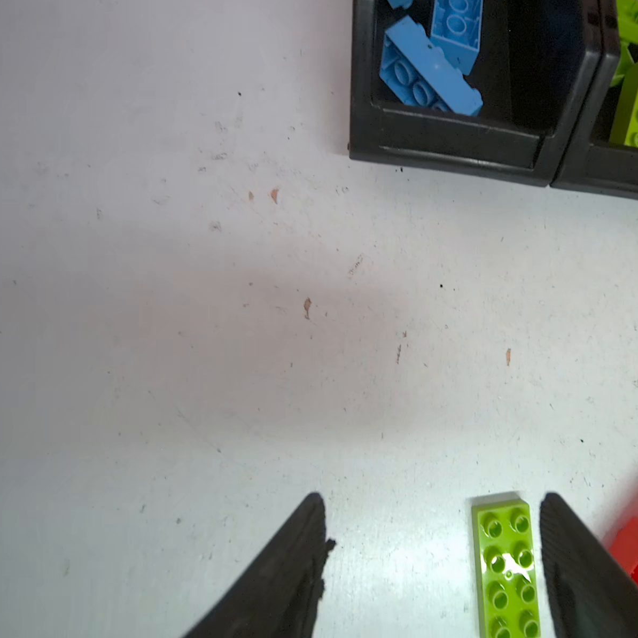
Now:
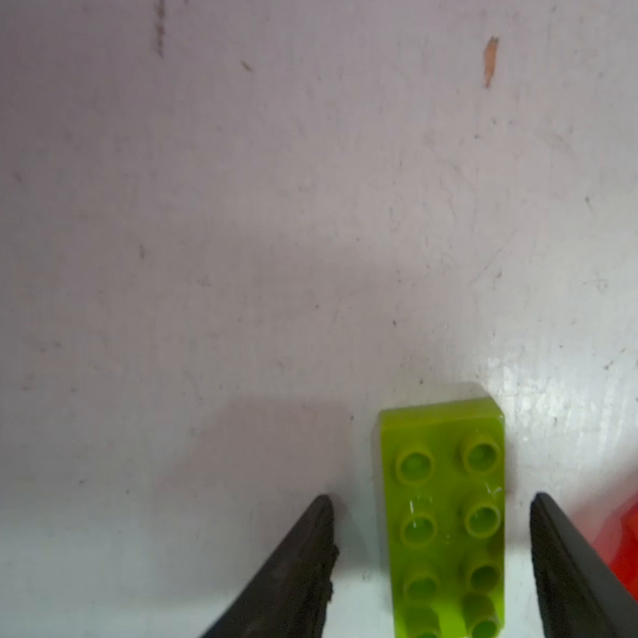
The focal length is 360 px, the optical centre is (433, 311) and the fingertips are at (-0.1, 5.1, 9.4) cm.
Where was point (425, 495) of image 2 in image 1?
[500, 545]
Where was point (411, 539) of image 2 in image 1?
[495, 570]
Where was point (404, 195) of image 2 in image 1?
[479, 407]
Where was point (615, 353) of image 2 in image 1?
[573, 474]
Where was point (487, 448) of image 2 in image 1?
[524, 520]
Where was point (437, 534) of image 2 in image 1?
[506, 567]
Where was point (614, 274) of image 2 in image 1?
[566, 436]
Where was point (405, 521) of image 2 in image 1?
[492, 560]
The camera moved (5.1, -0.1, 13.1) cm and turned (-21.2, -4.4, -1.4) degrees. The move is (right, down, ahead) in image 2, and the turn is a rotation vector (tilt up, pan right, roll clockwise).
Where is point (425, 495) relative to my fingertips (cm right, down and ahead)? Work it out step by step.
Same point in image 1: (500, 545)
Lens distortion: small, but non-square pixels can throw off triangulation
Depth: about 9.0 cm
Right of the camera: about -0.2 cm
Down from the camera: about 4.3 cm
From the fingertips = (right, down, depth) - fingertips = (-0.2, 4.3, 9.0) - (-0.1, 5.1, 9.4) = (-0.1, -0.8, -0.4) cm
Is that point where the fingertips would close? yes
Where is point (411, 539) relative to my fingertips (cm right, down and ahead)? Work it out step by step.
Same point in image 1: (495, 570)
Lens distortion: small, but non-square pixels can throw off triangulation
Depth: about 8.9 cm
Right of the camera: about -0.5 cm
Down from the camera: about 5.3 cm
From the fingertips = (right, down, depth) - fingertips = (-0.5, 5.3, 8.9) - (-0.1, 5.1, 9.4) = (-0.4, 0.2, -0.5) cm
Is that point where the fingertips would close? yes
